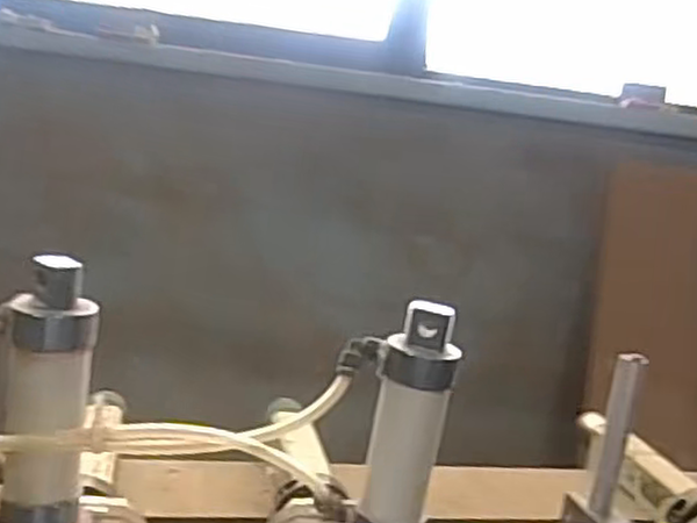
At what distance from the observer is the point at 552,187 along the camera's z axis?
186.9 cm

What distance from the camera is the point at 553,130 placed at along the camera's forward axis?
6.041 ft

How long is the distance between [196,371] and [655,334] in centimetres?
111.3

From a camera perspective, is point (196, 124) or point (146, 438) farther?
point (196, 124)

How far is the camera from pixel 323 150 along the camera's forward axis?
2.018 metres

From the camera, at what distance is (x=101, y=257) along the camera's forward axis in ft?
6.847

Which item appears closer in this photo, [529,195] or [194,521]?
[194,521]

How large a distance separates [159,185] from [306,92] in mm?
436

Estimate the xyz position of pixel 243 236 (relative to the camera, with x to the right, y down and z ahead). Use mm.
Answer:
(-267, -64, 2086)

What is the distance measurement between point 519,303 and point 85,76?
1.189 metres

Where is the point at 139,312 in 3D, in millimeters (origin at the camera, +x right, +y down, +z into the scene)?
(-528, 128, 2091)

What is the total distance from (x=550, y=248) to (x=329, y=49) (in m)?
0.688

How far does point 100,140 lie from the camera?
2.044 meters

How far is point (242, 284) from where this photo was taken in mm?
2100

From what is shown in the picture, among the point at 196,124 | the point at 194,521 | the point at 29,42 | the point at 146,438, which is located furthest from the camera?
the point at 196,124

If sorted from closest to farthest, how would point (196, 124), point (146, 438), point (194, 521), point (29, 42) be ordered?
point (146, 438) < point (194, 521) < point (29, 42) < point (196, 124)

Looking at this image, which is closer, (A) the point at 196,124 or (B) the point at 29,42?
(B) the point at 29,42

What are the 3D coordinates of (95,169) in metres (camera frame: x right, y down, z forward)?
(-0.630, -0.231, 2.059)

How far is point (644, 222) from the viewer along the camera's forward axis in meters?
1.755

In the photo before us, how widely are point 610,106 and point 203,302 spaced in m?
1.096

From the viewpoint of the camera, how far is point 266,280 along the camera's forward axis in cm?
209.7

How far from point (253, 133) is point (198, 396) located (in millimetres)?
681

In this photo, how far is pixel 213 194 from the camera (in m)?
2.065
